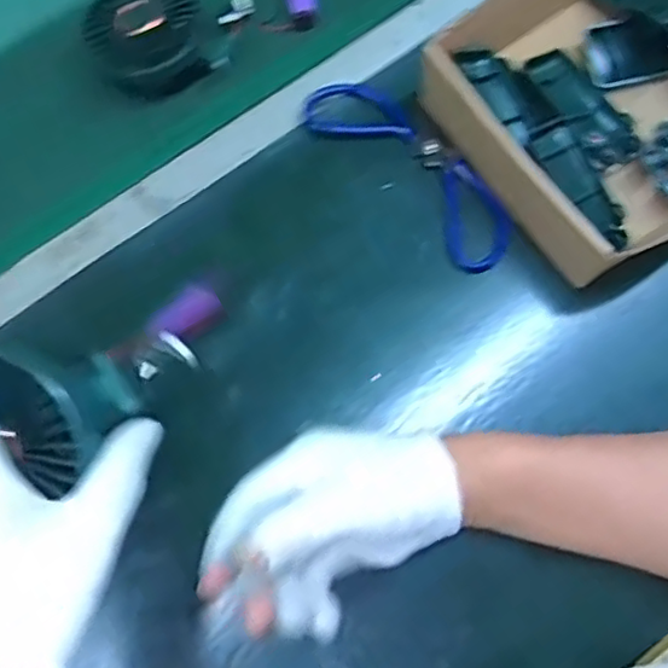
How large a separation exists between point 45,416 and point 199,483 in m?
0.14

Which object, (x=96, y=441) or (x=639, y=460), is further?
(x=639, y=460)

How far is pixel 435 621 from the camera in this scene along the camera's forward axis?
0.42m

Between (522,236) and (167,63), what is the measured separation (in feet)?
0.93

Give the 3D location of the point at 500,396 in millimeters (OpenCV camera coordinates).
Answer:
(104, 38, 448)

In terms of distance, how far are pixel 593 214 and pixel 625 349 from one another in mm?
89

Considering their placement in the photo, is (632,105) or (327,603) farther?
(632,105)

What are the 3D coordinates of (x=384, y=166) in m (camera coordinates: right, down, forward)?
(0.034, -0.113, 0.476)

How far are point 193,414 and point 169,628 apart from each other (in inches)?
4.77

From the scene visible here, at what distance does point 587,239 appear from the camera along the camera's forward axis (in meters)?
0.40

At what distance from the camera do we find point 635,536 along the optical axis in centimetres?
38.6

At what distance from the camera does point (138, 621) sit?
445 millimetres

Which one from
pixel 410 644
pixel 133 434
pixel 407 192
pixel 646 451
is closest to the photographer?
pixel 133 434

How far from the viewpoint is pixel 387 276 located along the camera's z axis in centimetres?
47.2

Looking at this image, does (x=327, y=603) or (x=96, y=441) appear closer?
(x=96, y=441)

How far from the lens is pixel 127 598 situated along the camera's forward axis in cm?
44.8

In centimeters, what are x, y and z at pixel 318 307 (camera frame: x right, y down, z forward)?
(-1.0, -1.9, 47.6)

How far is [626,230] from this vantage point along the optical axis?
45.5cm

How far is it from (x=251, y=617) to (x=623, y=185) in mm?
335

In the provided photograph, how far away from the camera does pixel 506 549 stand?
0.42 meters

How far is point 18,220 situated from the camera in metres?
0.62

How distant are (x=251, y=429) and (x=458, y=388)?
131 mm

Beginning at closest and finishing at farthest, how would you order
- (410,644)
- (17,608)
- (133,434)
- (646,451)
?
1. (17,608)
2. (133,434)
3. (646,451)
4. (410,644)
